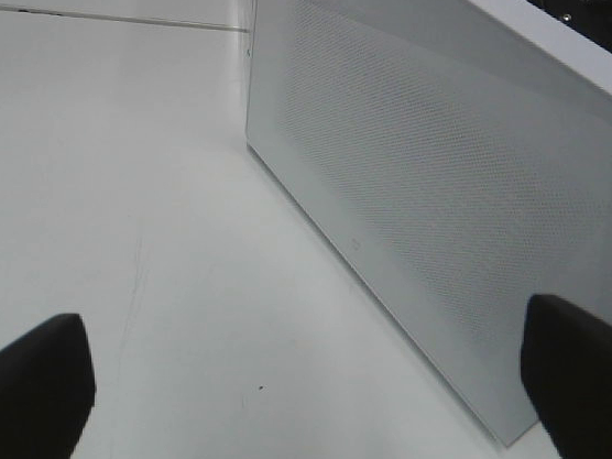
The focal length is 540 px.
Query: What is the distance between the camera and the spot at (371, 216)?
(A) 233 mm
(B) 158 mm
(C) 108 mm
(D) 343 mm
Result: (D) 343 mm
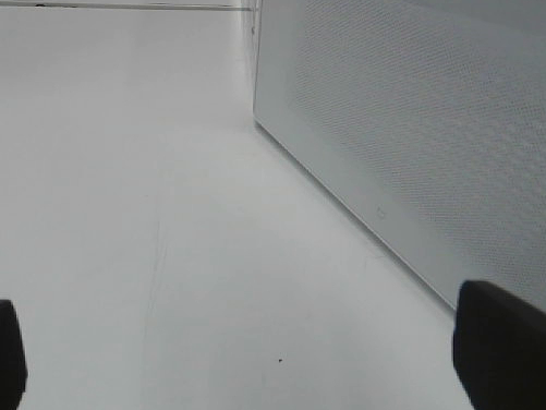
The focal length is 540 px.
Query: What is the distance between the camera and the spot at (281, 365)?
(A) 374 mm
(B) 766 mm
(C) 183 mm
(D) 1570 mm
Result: (A) 374 mm
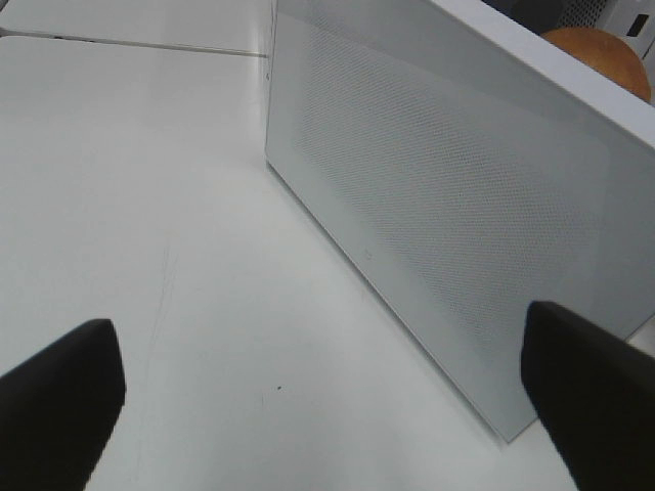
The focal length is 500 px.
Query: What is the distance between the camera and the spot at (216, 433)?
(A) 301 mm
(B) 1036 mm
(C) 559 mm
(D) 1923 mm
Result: (A) 301 mm
